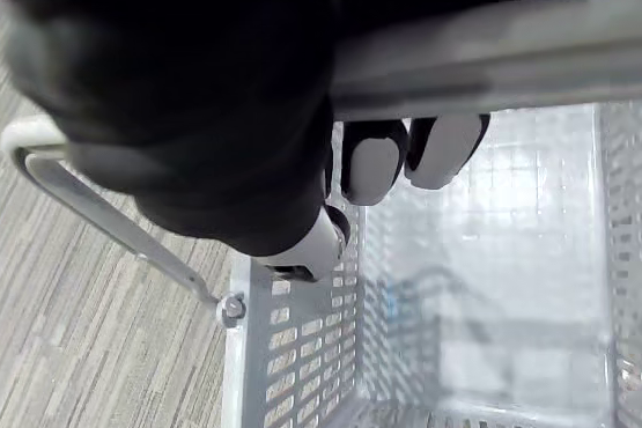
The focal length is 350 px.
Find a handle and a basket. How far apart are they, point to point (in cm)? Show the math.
Handle: at (605, 44), depth ≈ 4.4 cm
Basket: at (422, 322), depth ≈ 31.9 cm
Difference in the image plane ≈ 13.6 cm
Depth difference = 31.9 - 4.4 = 27.5 cm
Straight-line distance = sqrt(difference in the image plane^2 + depth difference^2) = sqrt(13.6^2 + 27.5^2) = 30.7 cm
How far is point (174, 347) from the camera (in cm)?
64.7
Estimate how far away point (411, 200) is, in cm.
32.6
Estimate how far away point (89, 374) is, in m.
0.72
